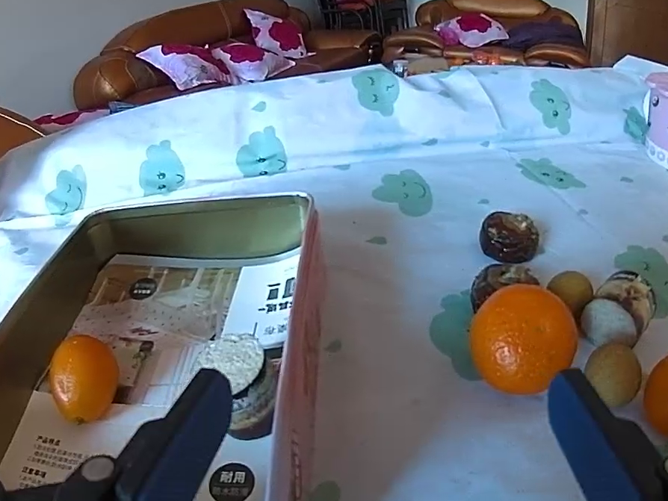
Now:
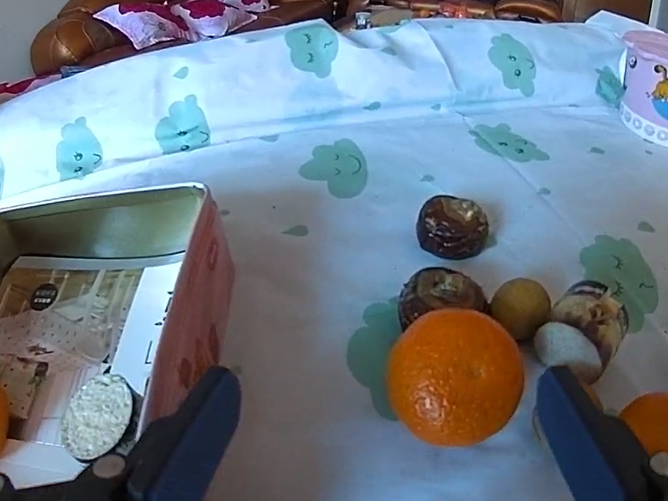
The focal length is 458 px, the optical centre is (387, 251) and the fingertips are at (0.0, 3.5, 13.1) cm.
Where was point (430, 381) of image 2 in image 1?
[507, 333]
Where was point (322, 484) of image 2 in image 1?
[416, 429]
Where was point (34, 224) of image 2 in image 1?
[136, 225]
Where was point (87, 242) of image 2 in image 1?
[187, 243]
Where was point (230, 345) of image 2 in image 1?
[328, 326]
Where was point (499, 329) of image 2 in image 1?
[557, 299]
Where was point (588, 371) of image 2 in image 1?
[626, 339]
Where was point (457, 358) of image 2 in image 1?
[528, 316]
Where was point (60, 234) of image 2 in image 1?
[160, 235]
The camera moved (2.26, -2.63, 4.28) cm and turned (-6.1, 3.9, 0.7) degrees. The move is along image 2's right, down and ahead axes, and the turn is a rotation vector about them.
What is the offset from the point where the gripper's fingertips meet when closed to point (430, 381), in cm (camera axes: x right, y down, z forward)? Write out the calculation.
Match in image 1: (507, 333)
Lens distortion: small
Corrected for the turn = (507, 333) rotated by (6.1, -3.9, -0.7) degrees = (474, 281)
Parallax in y = 281 - 381 = -100 px
Pixels from centre = 281 - 251 = 30 px
Depth = (focal length · move down - pixels from centre · move ahead) / parallax = (458 · (-2.63) - 30 · 4.28) / (-100) = (-1204.54 - 128.4) / (-100) = -1332.94 / (-100) = 13.3 cm
Right of the camera = (x - centre x) · depth / focal length = (430 - 387) · 13.3 / 458 = 1.2 cm
Down from the camera = (y - centre y) · depth / focal length = (381 - 251) · 13.3 / 458 = 3.8 cm
From the fingertips = (right, down, depth) - fingertips = (1.2, 3.8, 13.3) - (0.0, 3.5, 13.1) = (1.2, 0.3, 0.2) cm
If I closed now, would that point be between the fingertips? yes
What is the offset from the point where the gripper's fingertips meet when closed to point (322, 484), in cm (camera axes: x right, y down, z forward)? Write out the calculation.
Match in image 1: (416, 429)
Lens distortion: too large to triangulate
Estimated depth ≈ 13.9 cm
Right of the camera ≈ -2.2 cm
Down from the camera ≈ 7.8 cm
From the fingertips = (right, down, depth) - fingertips = (-2.2, 7.8, 13.9) - (0.0, 3.5, 13.1) = (-2.2, 4.3, 0.8) cm
If I closed now, would that point be between the fingertips? no
